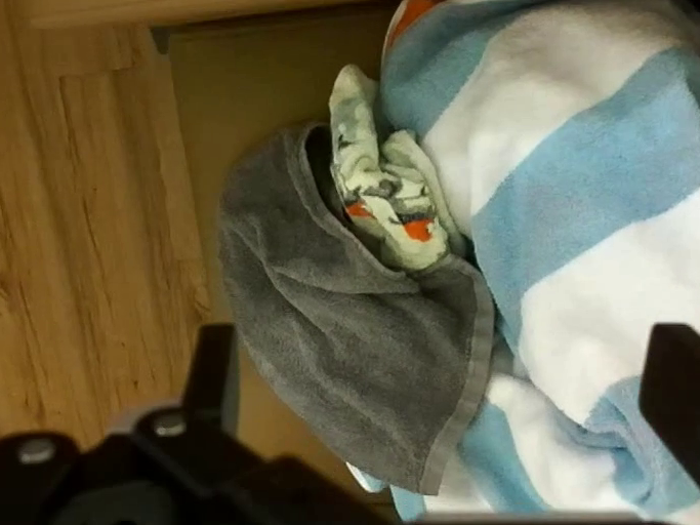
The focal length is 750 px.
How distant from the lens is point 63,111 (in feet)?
4.371

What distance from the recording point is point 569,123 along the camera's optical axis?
59.1 cm

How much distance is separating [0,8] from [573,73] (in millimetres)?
1100

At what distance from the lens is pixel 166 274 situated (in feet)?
4.551

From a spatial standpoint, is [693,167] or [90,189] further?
[90,189]

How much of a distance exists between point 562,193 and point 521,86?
3.64 inches

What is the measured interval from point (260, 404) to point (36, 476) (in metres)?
0.764

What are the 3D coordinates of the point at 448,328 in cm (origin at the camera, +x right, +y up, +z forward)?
(8.5, -5.8, 66.0)

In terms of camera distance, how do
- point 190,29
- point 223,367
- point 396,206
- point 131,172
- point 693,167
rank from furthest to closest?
point 131,172, point 190,29, point 396,206, point 693,167, point 223,367

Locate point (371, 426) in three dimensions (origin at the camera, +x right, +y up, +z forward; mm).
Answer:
(19, -150, 685)

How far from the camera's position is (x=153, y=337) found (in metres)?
1.437

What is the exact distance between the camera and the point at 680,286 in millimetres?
533

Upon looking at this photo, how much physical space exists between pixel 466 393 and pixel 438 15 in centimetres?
32.7

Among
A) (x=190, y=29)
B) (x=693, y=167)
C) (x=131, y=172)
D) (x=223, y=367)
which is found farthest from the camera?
(x=131, y=172)

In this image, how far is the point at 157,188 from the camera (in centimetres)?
133.6

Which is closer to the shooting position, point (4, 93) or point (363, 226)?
point (363, 226)

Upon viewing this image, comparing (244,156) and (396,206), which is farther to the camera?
(244,156)

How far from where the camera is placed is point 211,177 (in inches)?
31.24

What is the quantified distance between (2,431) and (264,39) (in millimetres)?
1239

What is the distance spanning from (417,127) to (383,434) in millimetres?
273

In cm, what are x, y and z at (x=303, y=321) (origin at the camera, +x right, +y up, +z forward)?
(-4.4, -5.6, 70.5)

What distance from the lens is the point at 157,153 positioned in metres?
1.315

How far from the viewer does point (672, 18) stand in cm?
58.1
